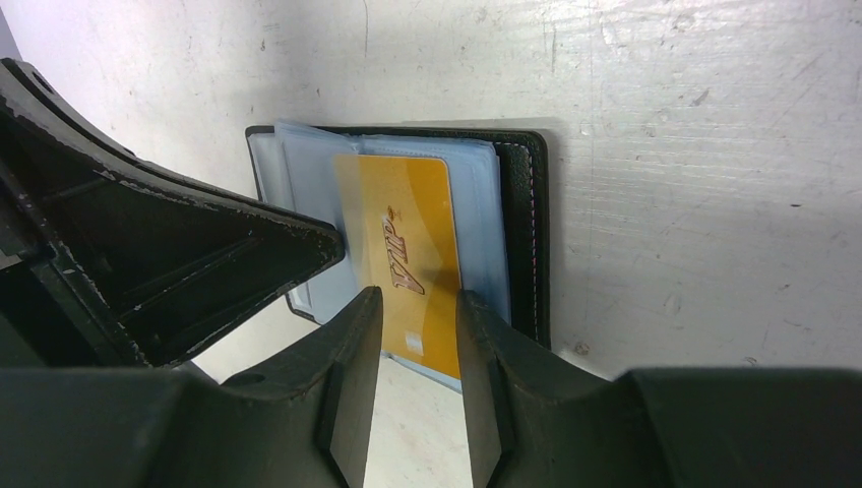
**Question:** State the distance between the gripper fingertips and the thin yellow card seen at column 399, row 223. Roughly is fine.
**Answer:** 27 millimetres

